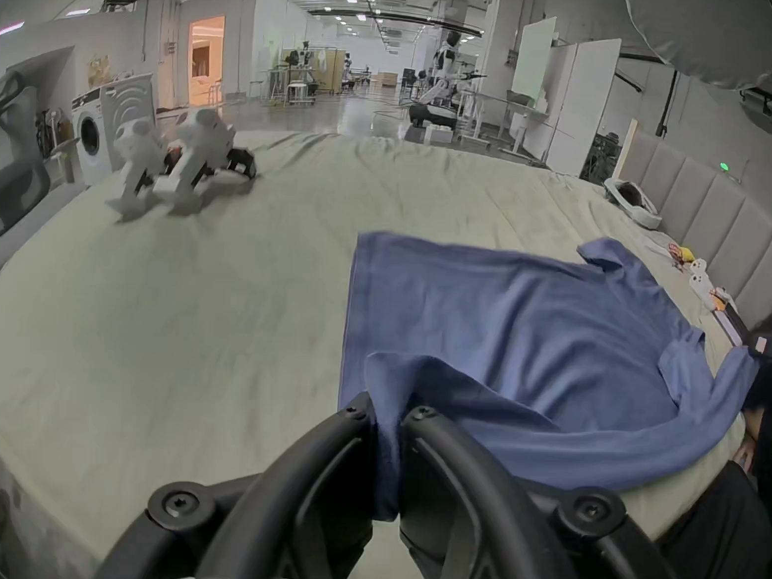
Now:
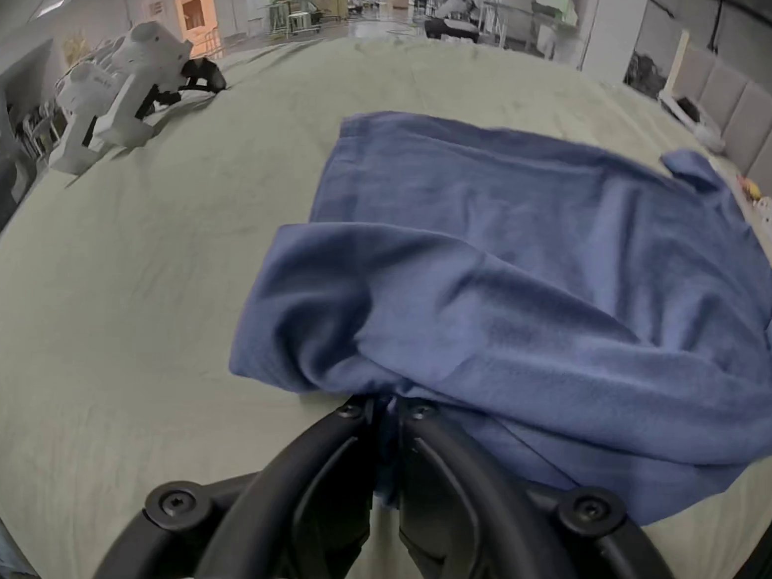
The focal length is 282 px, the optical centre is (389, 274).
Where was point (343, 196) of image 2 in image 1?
[363, 290]
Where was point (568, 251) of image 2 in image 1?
[475, 316]
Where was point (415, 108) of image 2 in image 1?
[399, 224]
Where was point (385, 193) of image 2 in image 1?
[382, 284]
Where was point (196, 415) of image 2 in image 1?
[292, 382]
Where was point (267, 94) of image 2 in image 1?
[296, 194]
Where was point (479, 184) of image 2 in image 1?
[432, 281]
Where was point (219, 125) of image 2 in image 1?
[266, 215]
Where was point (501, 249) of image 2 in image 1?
[438, 314]
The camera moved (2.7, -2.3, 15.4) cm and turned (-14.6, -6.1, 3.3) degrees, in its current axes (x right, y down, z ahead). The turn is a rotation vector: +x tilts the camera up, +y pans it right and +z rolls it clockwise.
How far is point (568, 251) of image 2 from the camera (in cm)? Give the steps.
In image 1: (475, 316)
Lens distortion: too large to triangulate
Estimated depth ≈ 13.7 cm
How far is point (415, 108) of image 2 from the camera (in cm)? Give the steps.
In image 1: (399, 224)
Lens distortion: too large to triangulate
Estimated depth ≈ 25.1 cm
